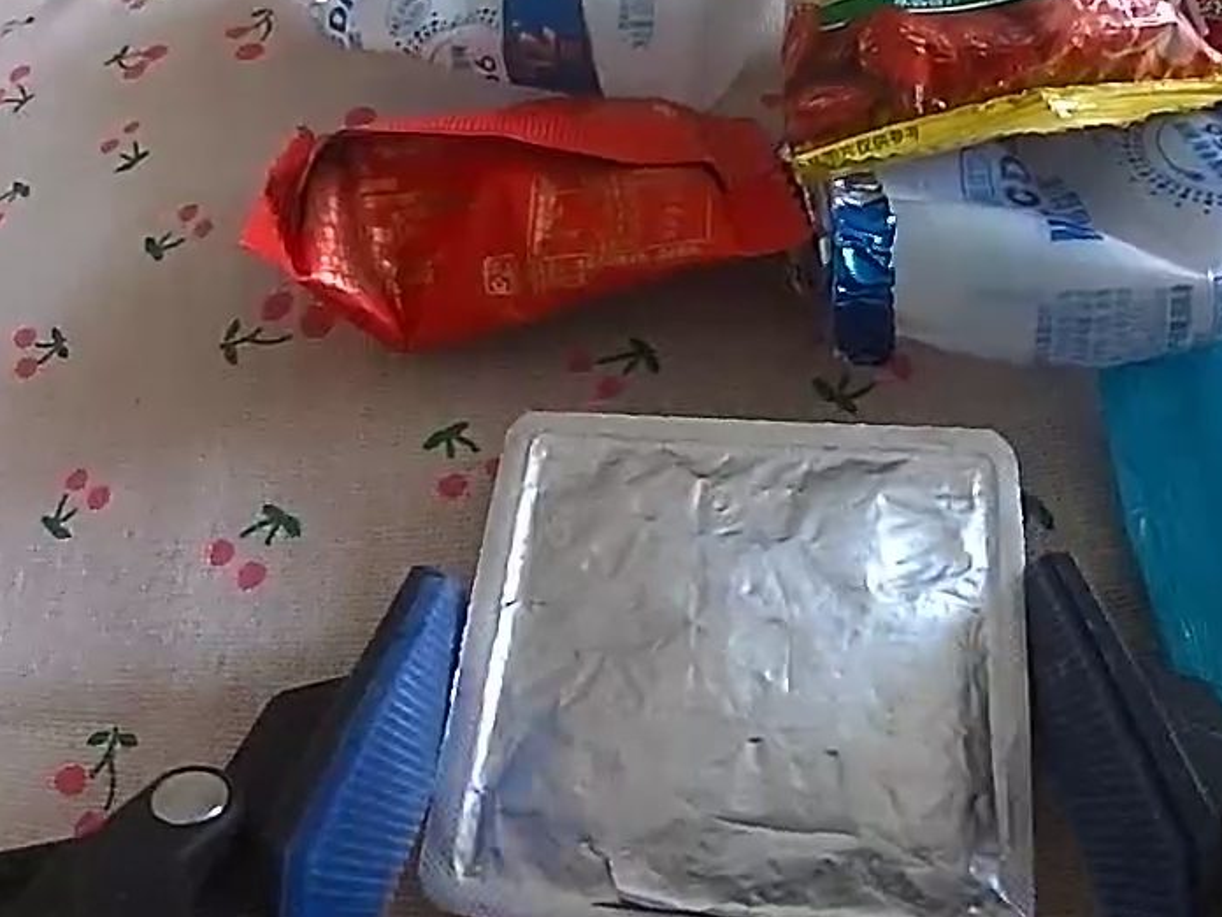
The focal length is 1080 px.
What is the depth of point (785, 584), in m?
0.119
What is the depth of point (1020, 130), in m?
0.137
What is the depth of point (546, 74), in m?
0.163
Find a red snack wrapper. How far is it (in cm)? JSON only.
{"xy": [459, 227], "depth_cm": 14.0}
